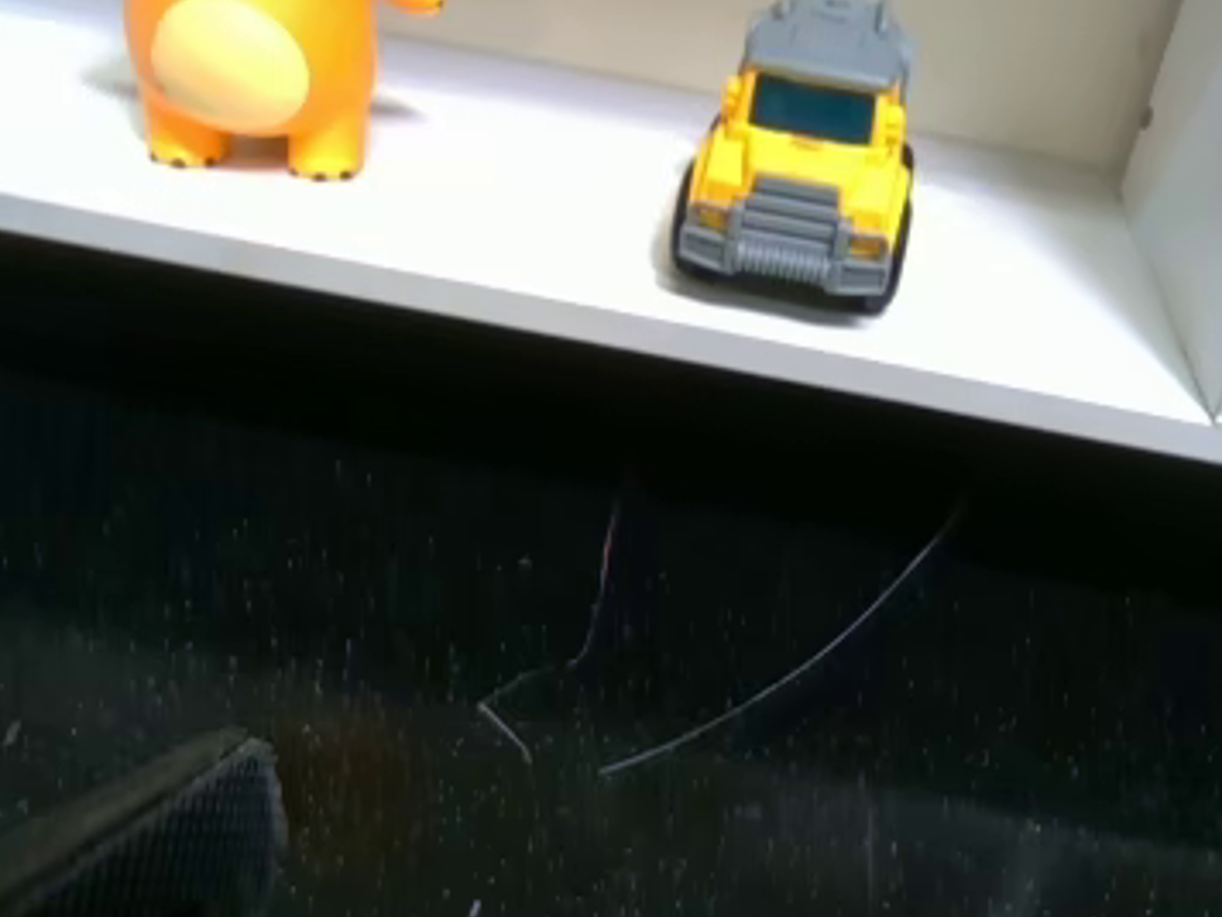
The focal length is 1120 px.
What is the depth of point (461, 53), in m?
0.45
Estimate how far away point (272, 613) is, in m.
0.31
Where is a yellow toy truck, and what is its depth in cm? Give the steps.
Location: (794, 197)
Edges: (714, 121), (909, 161)
Size in pixels = sqrt((909 - 714)^2 + (161 - 121)^2) = 199 px
Real size: about 5.2 cm
Depth = focal length * real size / size in pixels = 1120 * 5.2 / 199 = 29.3 cm
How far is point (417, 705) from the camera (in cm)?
29.5
